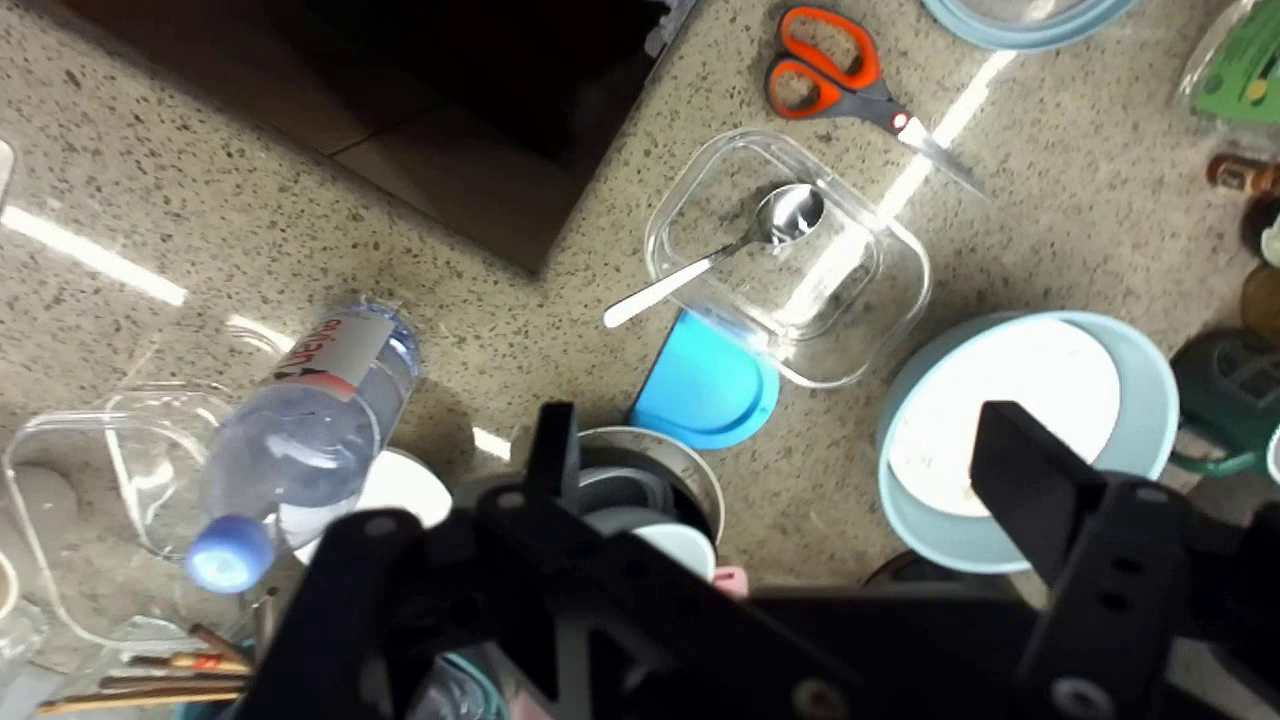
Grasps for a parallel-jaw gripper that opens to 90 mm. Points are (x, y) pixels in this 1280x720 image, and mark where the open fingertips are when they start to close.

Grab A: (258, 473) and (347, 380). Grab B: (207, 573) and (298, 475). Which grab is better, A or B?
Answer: B

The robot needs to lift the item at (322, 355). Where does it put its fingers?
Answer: [[171, 492], [329, 539]]

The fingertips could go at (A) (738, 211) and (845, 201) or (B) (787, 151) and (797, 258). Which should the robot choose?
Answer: A

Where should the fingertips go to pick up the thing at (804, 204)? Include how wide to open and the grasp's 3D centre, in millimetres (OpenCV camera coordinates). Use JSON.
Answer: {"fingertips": [[714, 234], [728, 272]], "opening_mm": 31, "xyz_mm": [56, -79, 539]}

